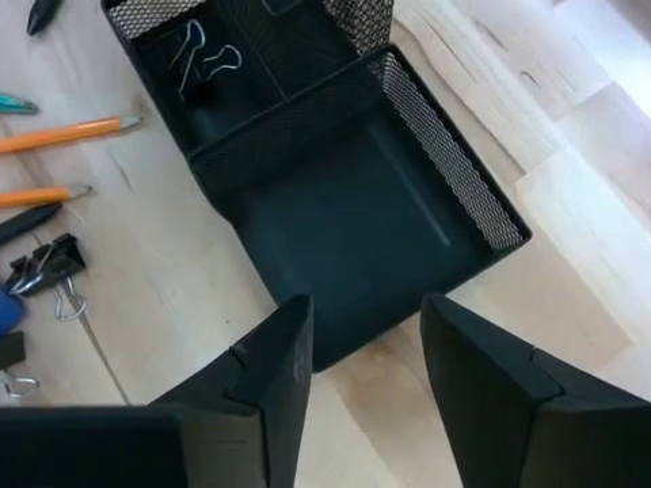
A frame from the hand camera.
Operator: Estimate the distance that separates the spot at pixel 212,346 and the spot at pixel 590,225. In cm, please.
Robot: About 20.0 cm
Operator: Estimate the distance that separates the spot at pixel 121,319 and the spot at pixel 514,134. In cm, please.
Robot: About 22.5 cm
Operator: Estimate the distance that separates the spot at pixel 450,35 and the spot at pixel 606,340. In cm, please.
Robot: About 18.1 cm
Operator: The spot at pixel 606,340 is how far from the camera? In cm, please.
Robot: About 21.0 cm
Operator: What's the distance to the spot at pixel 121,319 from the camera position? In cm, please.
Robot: About 22.3 cm
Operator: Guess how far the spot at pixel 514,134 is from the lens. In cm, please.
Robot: About 23.3 cm
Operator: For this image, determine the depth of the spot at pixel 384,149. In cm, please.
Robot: About 23.4 cm
